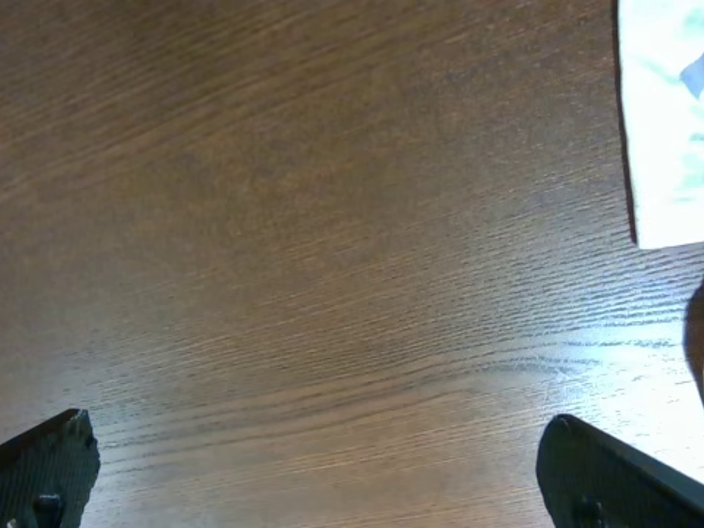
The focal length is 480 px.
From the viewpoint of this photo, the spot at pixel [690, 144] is 21.2 cm away.
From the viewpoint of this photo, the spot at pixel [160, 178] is 23.5 cm away.
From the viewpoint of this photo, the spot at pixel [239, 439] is 27.9 cm away.
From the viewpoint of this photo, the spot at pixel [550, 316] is 24.2 cm away.
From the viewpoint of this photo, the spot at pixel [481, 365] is 25.3 cm away.
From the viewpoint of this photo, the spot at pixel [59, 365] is 27.4 cm away.
